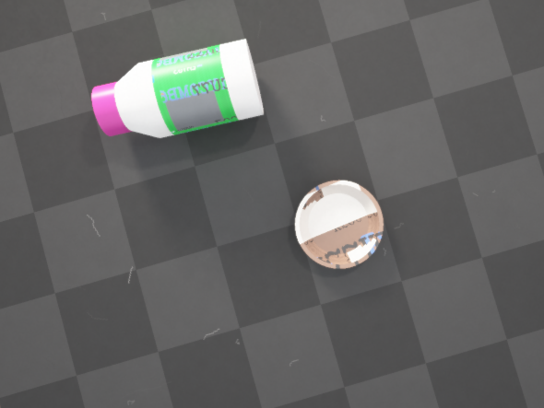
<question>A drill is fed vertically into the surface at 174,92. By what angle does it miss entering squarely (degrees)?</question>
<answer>11</answer>
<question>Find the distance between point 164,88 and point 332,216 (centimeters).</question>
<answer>13</answer>
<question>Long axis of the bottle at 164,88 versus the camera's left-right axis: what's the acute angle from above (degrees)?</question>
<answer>13</answer>
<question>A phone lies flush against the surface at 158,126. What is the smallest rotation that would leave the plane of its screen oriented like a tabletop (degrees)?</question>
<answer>57</answer>
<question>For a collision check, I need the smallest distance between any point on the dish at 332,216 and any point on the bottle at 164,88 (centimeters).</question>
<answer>5</answer>
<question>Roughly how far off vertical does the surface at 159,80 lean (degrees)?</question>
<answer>79</answer>
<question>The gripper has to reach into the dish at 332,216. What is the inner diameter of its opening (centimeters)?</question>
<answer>5</answer>
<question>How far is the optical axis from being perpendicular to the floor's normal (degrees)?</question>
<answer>86</answer>
